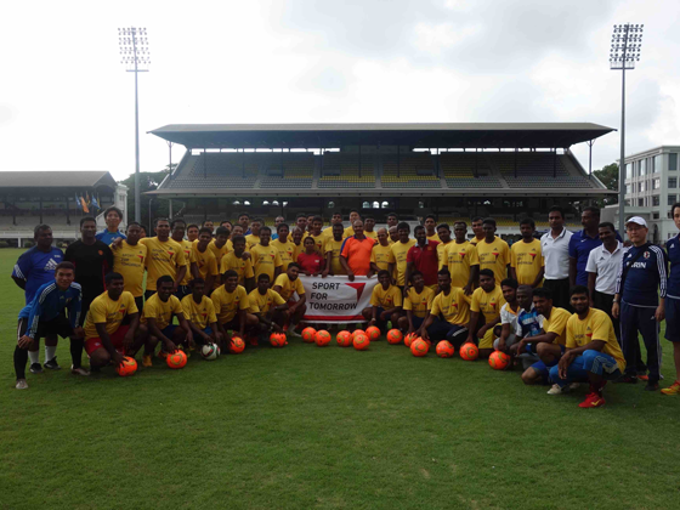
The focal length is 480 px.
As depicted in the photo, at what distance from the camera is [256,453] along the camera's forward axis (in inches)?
150

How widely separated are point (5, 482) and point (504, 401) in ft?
14.4

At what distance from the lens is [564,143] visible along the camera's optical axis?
39.9 metres

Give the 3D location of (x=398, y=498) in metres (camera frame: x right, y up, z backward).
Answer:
(0.39, -1.60, -3.16)

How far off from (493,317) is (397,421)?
3.05 metres

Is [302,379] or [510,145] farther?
[510,145]

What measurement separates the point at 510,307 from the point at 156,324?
4750 millimetres

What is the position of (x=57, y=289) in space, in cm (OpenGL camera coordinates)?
(-336, -41, -579)

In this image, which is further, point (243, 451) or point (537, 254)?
point (537, 254)

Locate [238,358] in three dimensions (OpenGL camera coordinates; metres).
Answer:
(-1.47, -1.51, -7.04)

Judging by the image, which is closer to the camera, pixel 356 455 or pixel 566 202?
pixel 356 455

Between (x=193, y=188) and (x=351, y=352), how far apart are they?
33.9 meters

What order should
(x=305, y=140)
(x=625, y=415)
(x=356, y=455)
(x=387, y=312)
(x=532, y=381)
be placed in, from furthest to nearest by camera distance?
1. (x=305, y=140)
2. (x=387, y=312)
3. (x=532, y=381)
4. (x=625, y=415)
5. (x=356, y=455)

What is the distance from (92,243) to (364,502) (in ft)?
16.7

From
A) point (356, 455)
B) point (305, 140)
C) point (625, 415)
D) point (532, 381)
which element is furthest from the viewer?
point (305, 140)

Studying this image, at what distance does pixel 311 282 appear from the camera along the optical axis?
9.08 m

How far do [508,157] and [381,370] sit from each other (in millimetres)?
39885

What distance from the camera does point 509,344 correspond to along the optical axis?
6380 millimetres

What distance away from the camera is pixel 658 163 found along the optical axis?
226 feet

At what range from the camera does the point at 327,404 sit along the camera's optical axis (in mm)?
4964

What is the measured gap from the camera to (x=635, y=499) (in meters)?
3.12

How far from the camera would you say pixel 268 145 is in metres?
41.2

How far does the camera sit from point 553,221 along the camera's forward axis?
21.7ft
